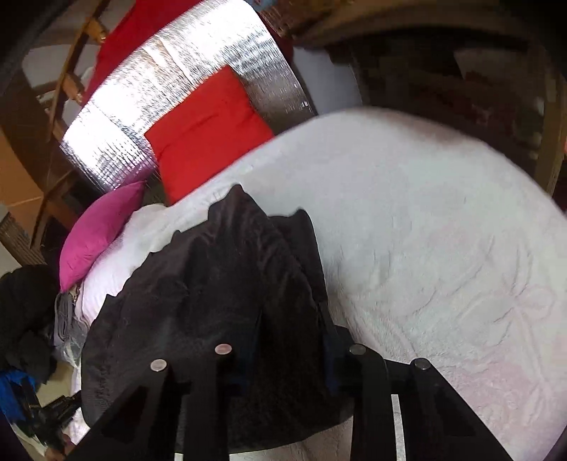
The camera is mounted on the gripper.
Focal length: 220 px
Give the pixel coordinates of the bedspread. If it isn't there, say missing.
column 443, row 248

